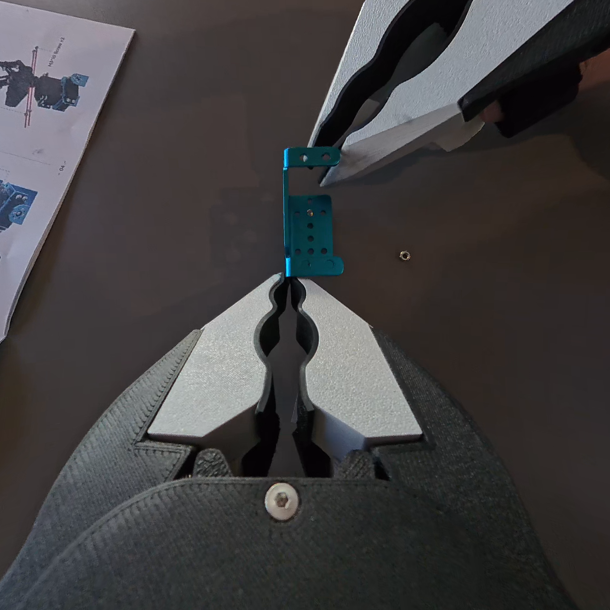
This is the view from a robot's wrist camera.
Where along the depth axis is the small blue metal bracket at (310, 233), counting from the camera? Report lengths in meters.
0.153
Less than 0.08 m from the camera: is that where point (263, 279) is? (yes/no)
no
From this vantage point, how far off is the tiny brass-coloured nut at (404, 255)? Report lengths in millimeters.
161
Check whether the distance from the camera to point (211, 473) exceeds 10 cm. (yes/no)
no
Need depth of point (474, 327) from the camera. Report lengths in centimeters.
15.5
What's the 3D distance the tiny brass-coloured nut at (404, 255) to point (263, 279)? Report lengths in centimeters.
7.9
